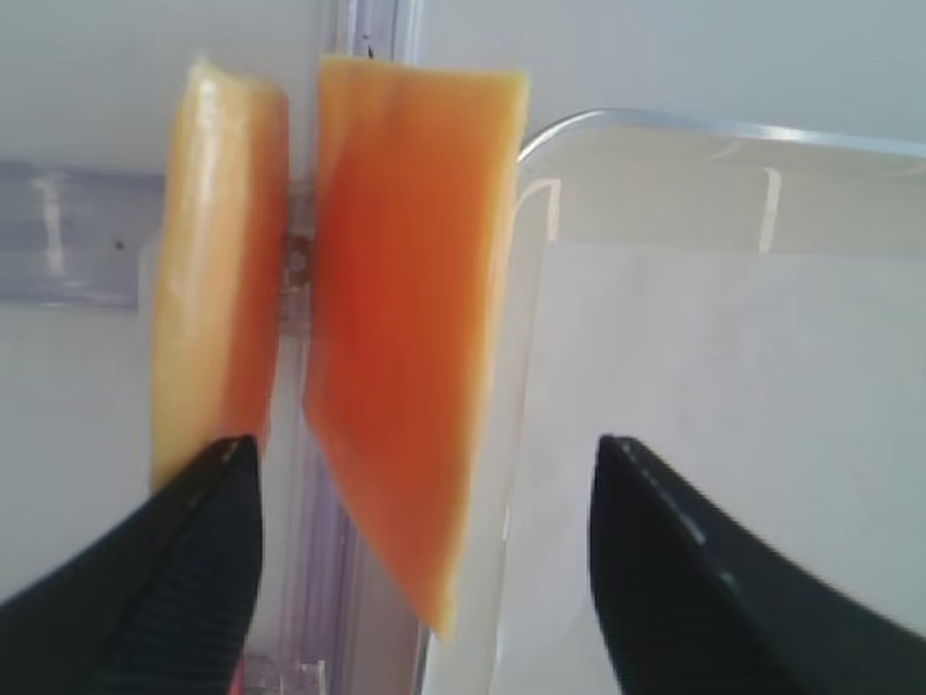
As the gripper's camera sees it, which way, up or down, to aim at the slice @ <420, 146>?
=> up
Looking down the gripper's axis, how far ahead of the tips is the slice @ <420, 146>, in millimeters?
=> 25
